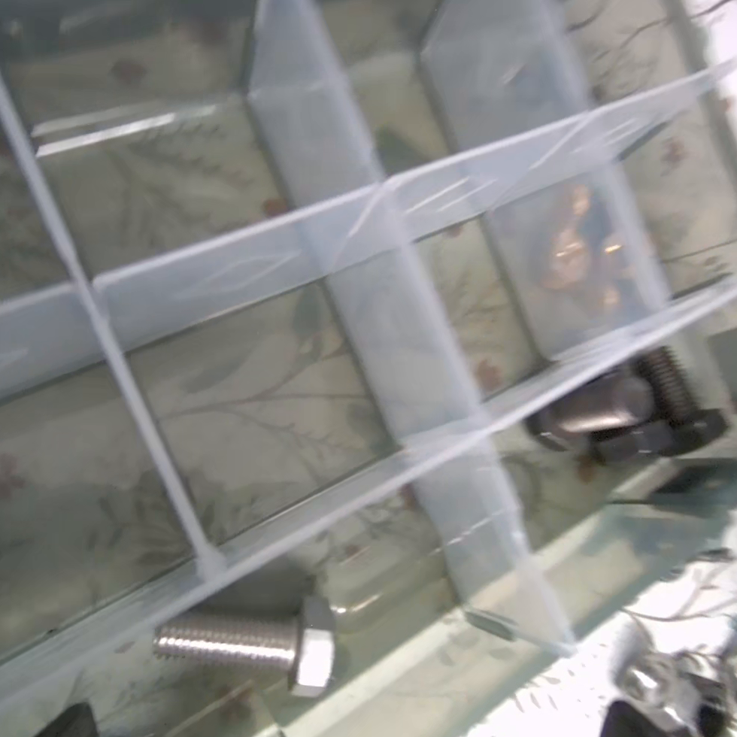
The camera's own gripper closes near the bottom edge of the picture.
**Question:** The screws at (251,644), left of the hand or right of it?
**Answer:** Left, as far as I can tell.

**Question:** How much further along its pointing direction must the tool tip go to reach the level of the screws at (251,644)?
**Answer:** About 41 millimeters along the axis.

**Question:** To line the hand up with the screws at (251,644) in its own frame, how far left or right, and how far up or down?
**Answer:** It's 27 millimeters left and 23 millimeters down in the gripper's frame.

